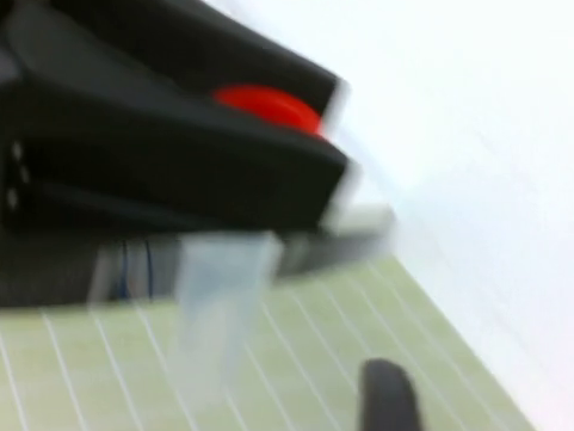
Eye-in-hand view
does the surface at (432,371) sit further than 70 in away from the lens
no

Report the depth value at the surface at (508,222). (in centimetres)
Its depth is about 72.5 cm.

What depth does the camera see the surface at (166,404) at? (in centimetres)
Its depth is about 61.4 cm.

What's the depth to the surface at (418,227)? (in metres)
Approximately 0.829 m.

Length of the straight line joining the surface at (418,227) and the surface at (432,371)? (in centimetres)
Around 16.5 cm, point to point.

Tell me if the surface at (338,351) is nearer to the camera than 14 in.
no

